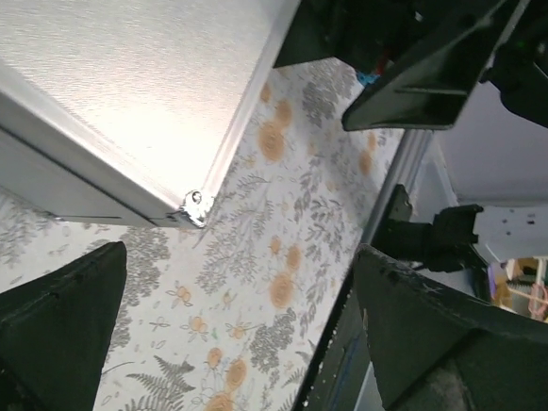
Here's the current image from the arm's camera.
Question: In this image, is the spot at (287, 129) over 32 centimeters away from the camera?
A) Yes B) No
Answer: A) Yes

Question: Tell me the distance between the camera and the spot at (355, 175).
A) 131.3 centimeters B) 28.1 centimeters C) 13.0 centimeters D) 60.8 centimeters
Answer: D) 60.8 centimeters

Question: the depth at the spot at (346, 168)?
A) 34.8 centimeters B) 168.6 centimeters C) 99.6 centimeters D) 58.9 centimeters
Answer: D) 58.9 centimeters

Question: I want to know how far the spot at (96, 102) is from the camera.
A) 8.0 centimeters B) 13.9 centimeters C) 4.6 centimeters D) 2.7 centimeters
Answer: B) 13.9 centimeters

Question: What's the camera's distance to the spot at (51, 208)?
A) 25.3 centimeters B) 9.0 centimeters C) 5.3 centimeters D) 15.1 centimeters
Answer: A) 25.3 centimeters

